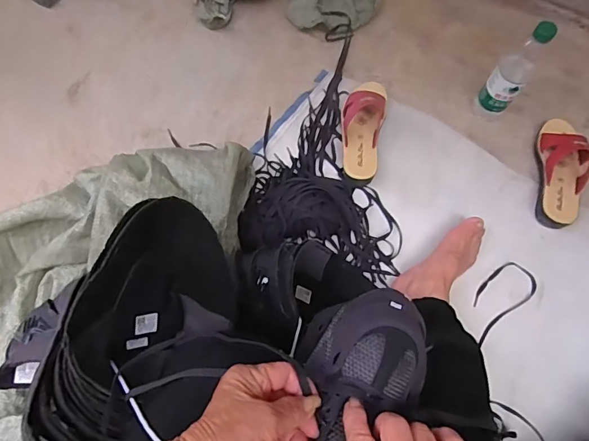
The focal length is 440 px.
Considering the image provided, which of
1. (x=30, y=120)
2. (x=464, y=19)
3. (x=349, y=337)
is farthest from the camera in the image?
(x=464, y=19)

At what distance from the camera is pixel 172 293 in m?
0.529

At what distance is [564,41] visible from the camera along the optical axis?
3.222ft

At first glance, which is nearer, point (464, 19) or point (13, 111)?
point (13, 111)

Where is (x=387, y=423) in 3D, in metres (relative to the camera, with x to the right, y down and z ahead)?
(0.068, 0.149, 0.322)

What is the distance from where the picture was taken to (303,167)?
0.848 metres

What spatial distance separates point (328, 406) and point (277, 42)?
0.837m

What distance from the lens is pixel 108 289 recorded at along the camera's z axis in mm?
456

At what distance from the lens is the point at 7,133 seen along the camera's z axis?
2.915ft

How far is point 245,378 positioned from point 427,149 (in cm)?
67.8

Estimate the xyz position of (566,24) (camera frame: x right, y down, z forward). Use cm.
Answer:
(60.0, -43.3, 96.7)

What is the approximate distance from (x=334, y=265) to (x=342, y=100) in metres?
0.370

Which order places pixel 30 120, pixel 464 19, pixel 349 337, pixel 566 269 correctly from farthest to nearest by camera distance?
1. pixel 464 19
2. pixel 30 120
3. pixel 566 269
4. pixel 349 337

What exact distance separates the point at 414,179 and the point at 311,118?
24.0 centimetres

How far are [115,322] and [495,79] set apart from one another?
0.774 m

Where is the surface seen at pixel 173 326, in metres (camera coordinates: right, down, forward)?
(-0.152, 0.134, 0.552)

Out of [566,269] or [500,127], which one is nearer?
[566,269]

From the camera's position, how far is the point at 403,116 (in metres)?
0.887

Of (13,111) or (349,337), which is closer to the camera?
(349,337)

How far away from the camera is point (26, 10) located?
1.004m

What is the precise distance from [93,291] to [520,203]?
2.477 feet

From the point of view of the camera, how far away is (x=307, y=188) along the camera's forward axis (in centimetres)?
76.8

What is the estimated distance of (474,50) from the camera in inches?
38.67
